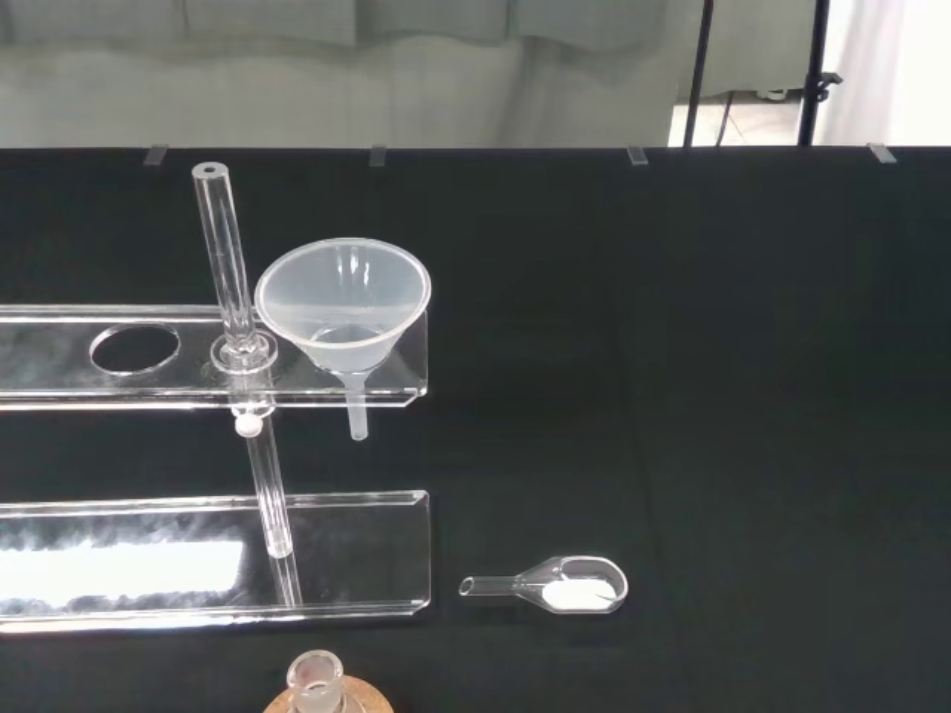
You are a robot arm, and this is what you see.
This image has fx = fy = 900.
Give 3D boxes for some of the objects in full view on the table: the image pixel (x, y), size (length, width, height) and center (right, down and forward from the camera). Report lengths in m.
clear glass scoop: [568, 584], [0.104, 0.028, 0.016], [0.044, 0.148, 0.583] m

